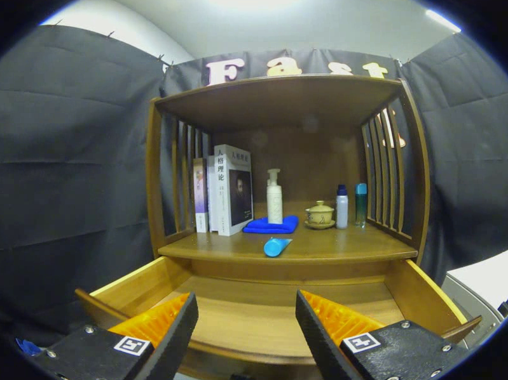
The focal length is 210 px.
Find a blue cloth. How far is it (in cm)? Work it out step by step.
Pixel: (259, 226)
Edge pixels: (244, 226), (296, 223)
Size in pixels = sqrt((296 - 244)^2 + (226 - 223)^2) = 52 px
Actual size: about 14.4 cm
Distance = focal length * actual size / size in pixels = 210 * 14.4 / 52 = 58.2 cm
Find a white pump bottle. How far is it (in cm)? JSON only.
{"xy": [273, 188], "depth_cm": 58.7}
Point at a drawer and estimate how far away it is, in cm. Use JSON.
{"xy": [247, 340], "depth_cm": 26.0}
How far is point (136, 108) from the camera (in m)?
0.966
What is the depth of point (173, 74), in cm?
125.1
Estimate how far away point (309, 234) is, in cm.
50.4
